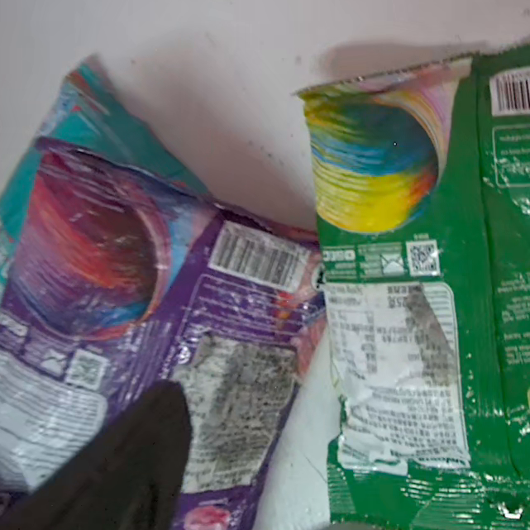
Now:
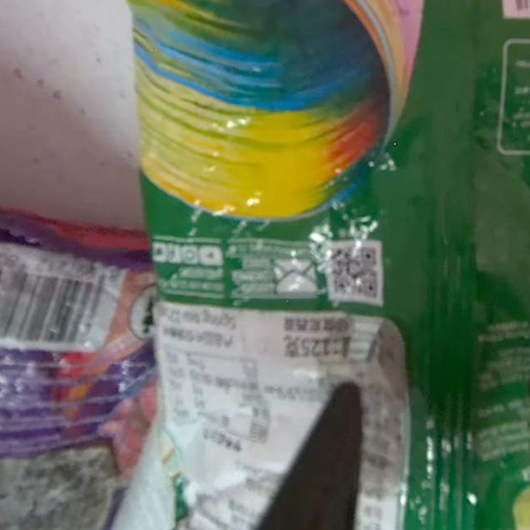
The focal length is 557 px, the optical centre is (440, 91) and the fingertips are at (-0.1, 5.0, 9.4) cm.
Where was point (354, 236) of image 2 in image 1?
[422, 238]
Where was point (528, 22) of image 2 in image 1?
[505, 116]
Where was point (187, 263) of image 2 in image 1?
[338, 260]
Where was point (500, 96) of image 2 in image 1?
[493, 156]
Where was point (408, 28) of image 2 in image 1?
[445, 126]
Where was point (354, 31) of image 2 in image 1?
[418, 130]
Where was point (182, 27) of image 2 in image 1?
[335, 137]
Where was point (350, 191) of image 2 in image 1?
[419, 214]
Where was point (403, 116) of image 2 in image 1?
[445, 172]
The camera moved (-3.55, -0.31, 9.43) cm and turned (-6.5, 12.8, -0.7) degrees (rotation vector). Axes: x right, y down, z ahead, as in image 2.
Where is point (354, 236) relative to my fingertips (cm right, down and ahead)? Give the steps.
In image 1: (422, 238)
Lens distortion: small, but non-square pixels can throw off triangulation
Depth ≈ 9.5 cm
Right of the camera ≈ -1.5 cm
Down from the camera ≈ 2.3 cm
Offset = (right, down, depth) - fingertips = (-1.5, 2.3, 9.5) - (-0.1, 5.0, 9.4) = (-1.4, -2.7, 0.1) cm
Between the fingers? no
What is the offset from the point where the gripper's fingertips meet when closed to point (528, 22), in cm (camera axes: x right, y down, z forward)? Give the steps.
In image 1: (505, 116)
Lens distortion: small
With the camera's turn undone = (505, 116) rotated by (6.5, -12.8, 0.7) degrees = (380, 53)
Shift in x = 380 - 528 = -148 px
Pixels from centre = 380 - 440 = -60 px
Depth = (focal length * move right - pixels from centre * move ahead) / shift = (557 * (-3.55) - (-60) * 9.43) / (-148) = (-1977.35 - (-565.8)) / (-148) = -1411.55 / (-148) = 9.5 cm
Right of the camera = (x - centre x) * depth / focal length = (528 - 440) * 9.5 / 557 = 1.5 cm
Down from the camera = (y - centre y) * depth / focal length = (22 - 91) * 9.5 / 557 = -1.2 cm
Offset = (right, down, depth) - fingertips = (1.5, -1.2, 9.5) - (-0.1, 5.0, 9.4) = (1.6, -6.2, 0.1) cm
Between the fingers? no
